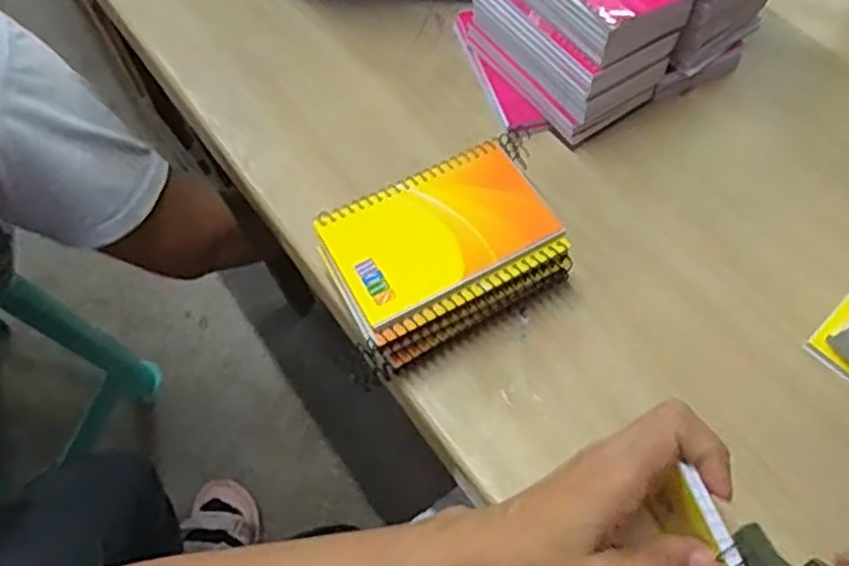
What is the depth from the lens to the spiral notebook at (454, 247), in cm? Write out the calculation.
Edges: (343, 281), (531, 184)
True size across the view ≈ 12.9 cm
Size in pixels = √((531 − 343)² + (281 − 184)²) = 212 px
Focal length ≈ 720 px
Distance from the camera = focal length × true size ÷ size in pixels = 720 × 12.9 ÷ 212 = 43.8 cm
